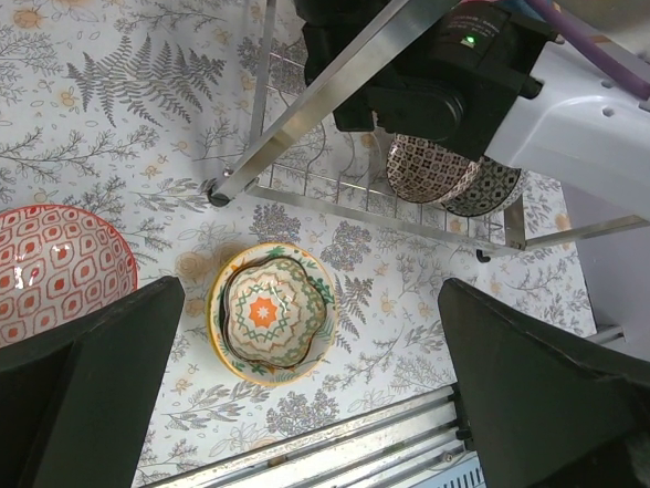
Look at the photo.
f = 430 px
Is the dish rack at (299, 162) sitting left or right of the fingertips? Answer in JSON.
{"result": "left"}

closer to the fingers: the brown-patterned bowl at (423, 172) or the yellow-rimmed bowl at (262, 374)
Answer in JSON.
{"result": "yellow-rimmed bowl"}

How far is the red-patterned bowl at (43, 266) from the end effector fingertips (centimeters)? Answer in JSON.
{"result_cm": 29.6}

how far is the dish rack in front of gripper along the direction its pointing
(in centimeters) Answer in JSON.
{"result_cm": 29.6}

